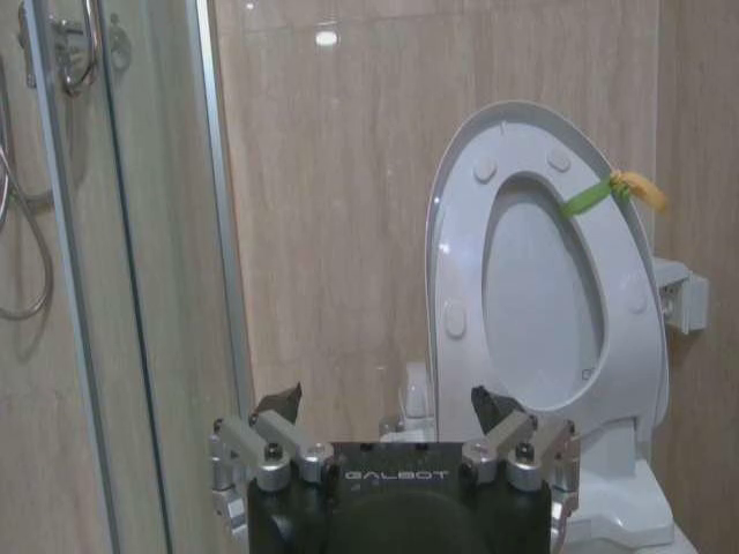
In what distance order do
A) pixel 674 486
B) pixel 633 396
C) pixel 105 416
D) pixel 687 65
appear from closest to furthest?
pixel 105 416
pixel 633 396
pixel 687 65
pixel 674 486

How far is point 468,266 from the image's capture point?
61.5cm

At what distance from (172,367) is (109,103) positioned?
343 millimetres

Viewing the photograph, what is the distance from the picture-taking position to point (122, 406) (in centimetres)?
55.0

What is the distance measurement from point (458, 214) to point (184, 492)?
0.614 metres

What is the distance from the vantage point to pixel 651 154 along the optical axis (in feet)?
3.079

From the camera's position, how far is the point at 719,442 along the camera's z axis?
32.96 inches

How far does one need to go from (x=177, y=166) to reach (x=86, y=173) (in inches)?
7.14

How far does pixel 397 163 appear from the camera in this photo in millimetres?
905

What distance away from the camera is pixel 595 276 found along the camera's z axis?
61.5cm

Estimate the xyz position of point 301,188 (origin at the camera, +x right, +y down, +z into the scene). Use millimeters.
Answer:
(-169, -169, 898)

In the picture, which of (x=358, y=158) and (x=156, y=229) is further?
(x=358, y=158)

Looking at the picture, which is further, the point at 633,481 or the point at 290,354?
the point at 290,354

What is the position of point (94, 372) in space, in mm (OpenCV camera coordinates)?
(-401, 97, 538)

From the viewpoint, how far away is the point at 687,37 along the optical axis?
0.836 m

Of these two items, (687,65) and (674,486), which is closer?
(687,65)

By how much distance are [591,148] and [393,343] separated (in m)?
0.530

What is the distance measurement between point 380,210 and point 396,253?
0.088 meters

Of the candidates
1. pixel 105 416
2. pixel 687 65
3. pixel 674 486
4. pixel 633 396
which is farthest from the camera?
pixel 674 486

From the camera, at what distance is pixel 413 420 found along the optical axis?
77.9cm

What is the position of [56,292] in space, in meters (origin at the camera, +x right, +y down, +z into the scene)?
(-0.753, 0.017, 0.888)

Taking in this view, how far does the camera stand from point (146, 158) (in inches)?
25.78

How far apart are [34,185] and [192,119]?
42.1 cm
